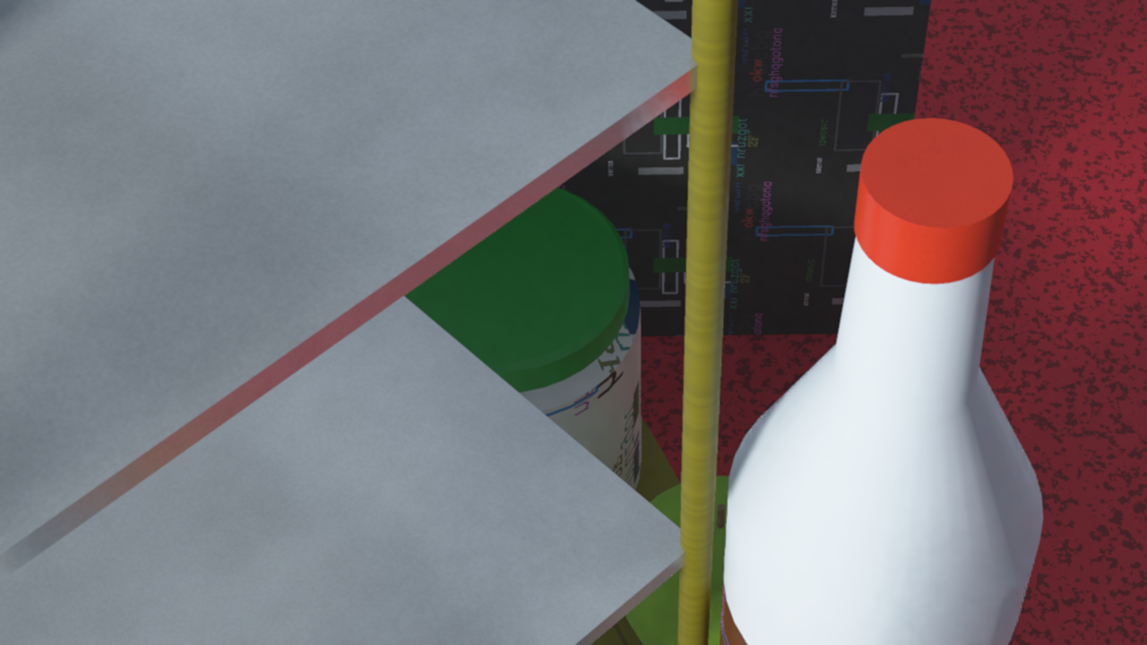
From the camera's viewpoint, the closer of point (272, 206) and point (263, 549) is point (272, 206).
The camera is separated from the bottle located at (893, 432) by 17 inches.
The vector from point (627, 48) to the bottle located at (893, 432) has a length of 5 inches.
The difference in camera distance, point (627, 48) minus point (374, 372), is -6 inches.
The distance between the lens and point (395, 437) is 21 inches.
